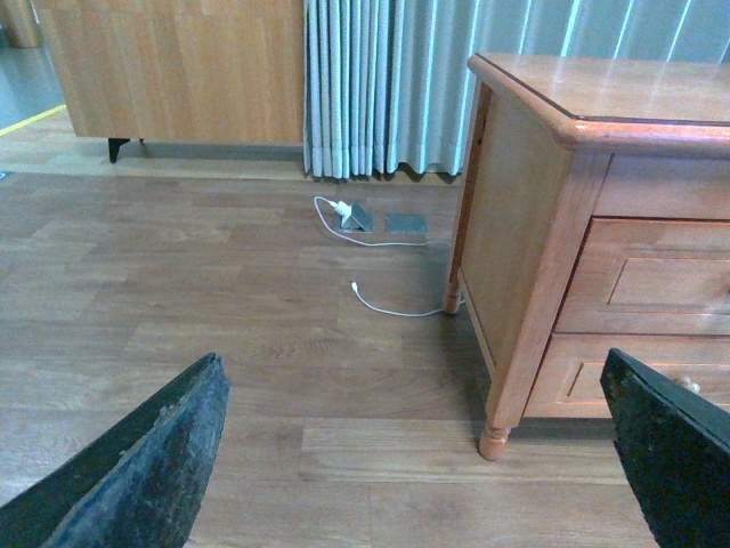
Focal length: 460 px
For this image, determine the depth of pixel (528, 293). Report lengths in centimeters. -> about 50.2 centimetres
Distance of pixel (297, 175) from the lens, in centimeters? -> about 165.3 centimetres
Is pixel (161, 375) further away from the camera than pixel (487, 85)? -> yes
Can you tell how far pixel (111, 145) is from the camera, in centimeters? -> about 170.4 centimetres
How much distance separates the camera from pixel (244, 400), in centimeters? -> about 78.5 centimetres
